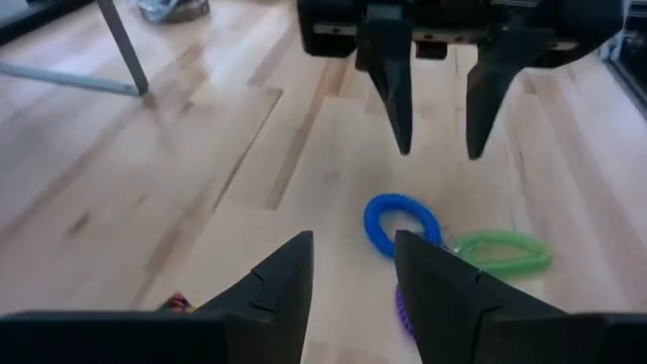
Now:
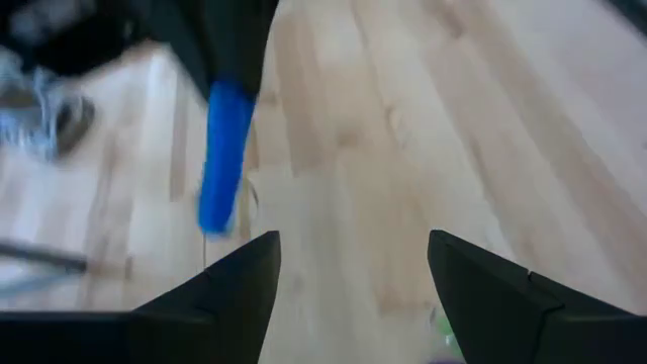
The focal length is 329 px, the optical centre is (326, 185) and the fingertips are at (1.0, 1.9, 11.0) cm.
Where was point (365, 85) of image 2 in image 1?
[447, 88]
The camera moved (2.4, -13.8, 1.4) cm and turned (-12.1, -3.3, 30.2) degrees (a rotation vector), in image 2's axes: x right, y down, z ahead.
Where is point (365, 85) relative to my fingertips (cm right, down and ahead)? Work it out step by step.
Match in image 1: (447, 88)
Lens distortion: small
Without the rotation = (447, 88) rotated by (12.1, 3.3, -30.2) degrees = (389, -55)
Parallax in y = -55 − 85 = -140 px
Pixels from centre = -55 − 185 = -240 px
Depth = (focal length × move down − pixels from centre × move ahead) / parallax = (329 × (-13.8) − (-240) × 1.4) / (-140) = (-4540.2 − (-336)) / (-140) = -4204.2 / (-140) = 30.0 cm
Right of the camera = (x − centre x) × depth / focal length = (365 − 326) × 30.0 / 329 = 3.6 cm
Down from the camera = (y − centre y) × depth / focal length = (85 − 185) × 30.0 / 329 = -9.1 cm
Offset = (right, down, depth) − fingertips = (3.6, -9.1, 30.0) − (1.0, 1.9, 11.0) = (2.6, -11.0, 19.0) cm
Between the fingers? no
